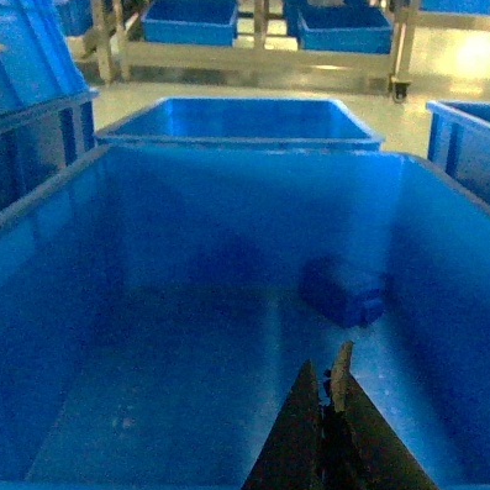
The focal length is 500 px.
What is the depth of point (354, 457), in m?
0.076
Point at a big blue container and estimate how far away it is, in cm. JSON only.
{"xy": [91, 361], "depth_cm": 43.0}
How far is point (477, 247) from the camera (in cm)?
34.3
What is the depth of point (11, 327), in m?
0.287
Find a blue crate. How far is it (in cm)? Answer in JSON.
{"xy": [262, 124], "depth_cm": 91.3}
